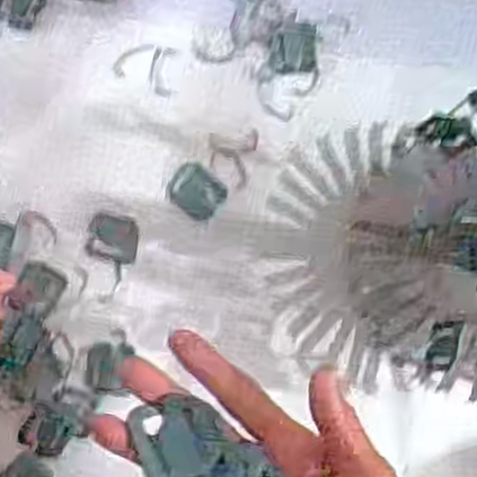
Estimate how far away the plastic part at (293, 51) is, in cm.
69.6
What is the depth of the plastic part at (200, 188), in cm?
67.9
